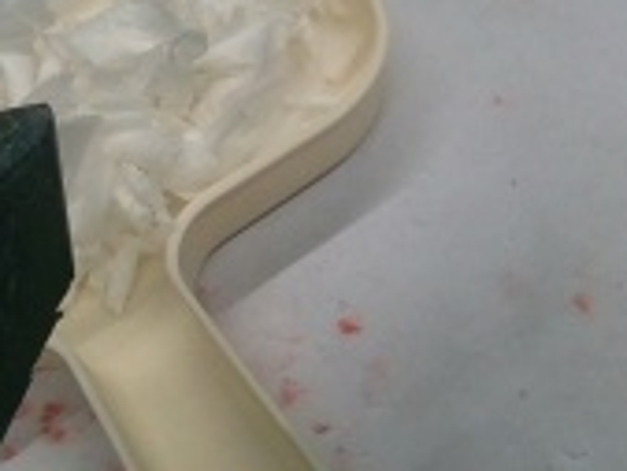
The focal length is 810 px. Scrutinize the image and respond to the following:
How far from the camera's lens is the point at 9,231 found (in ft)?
0.29

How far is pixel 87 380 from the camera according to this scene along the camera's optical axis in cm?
16.3

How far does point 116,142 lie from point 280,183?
3.5cm

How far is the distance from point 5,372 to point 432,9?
0.15m

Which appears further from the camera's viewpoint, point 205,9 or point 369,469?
point 205,9

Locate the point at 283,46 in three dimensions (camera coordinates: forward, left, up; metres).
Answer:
(0.173, 0.006, 0.041)

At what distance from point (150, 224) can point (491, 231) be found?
0.07 meters

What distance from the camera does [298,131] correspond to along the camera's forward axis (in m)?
0.17

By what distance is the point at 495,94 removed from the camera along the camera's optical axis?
18.8cm

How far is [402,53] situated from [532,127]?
0.04 meters

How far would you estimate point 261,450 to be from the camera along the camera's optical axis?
15.2 cm

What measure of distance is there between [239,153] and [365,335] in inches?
1.80

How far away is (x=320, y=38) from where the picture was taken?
18.1 centimetres

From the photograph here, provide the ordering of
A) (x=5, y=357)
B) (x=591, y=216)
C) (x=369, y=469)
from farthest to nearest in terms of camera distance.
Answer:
1. (x=591, y=216)
2. (x=369, y=469)
3. (x=5, y=357)

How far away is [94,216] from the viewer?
164 mm

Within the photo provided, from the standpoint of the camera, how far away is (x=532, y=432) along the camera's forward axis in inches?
5.79

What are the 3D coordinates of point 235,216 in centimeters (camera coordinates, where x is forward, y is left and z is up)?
(16.9, 1.6, 0.4)

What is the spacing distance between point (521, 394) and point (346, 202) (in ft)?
0.18

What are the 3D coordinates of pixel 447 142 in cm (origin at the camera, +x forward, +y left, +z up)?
(18.3, -3.0, 2.1)

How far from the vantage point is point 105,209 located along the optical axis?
0.16m

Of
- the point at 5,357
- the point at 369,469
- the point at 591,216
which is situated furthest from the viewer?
the point at 591,216

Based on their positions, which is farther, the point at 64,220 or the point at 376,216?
the point at 376,216

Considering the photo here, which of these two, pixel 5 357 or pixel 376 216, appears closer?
pixel 5 357
